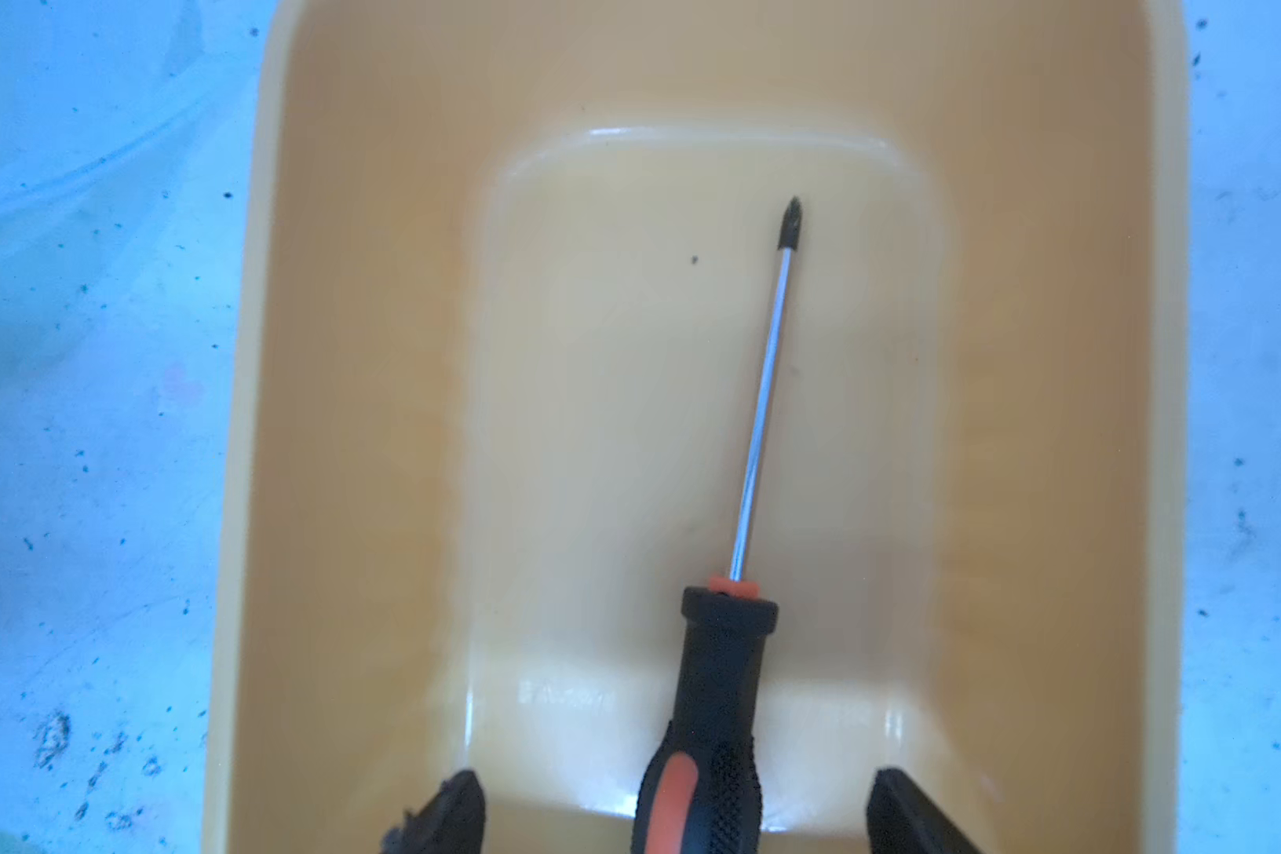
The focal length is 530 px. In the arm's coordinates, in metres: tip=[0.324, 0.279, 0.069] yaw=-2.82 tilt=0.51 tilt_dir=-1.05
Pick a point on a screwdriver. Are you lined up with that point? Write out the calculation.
Screwdriver: at (722, 694)
Where the gripper would land: (700, 701)
Error right in the image: about 0.005 m
Error up in the image: about 0.003 m
Image right, in the arm's axes = (cos(yaw), sin(yaw)) = (cos(-2.82), sin(-2.82)) = (-0.949, -0.316)
Image up, in the arm's axes = (-sin(yaw), cos(yaw)) = (0.316, -0.949)
Move = error right * image right + error up * image up = 0.005 * (-0.949, -0.316) + 0.003 * (0.316, -0.949) = (-0.004, -0.004) m
Target = tip + move = (0.324, 0.279) + (-0.004, -0.004) = (0.320, 0.275) m
Length of the move = sqrt((-0.004)^2 + (-0.004)^2) = 0.006 m
Lined up (within 0.02 m)? 0.006 < 0.02, so yes
